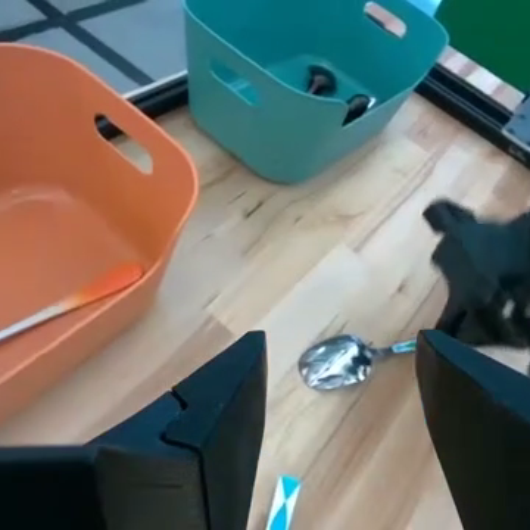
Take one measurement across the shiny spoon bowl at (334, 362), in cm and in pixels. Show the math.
Real size ≈ 3.7 cm
Edge pixels: (351, 335), (363, 380)
Size in the image = √((363 − 351)² + (380 − 335)²) = 47 px
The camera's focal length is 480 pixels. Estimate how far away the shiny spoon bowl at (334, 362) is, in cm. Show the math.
Depth = focal length × real size / size in the image = 480 × 3.7 / 47 = 37.8 cm
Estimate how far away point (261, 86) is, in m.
0.390
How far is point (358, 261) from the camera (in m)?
0.453
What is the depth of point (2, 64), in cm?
31.2
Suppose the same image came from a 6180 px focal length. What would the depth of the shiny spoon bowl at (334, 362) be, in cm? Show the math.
Depth = focal length × real size / size in the image = 6180 × 3.7 / 47 = 486.5 cm
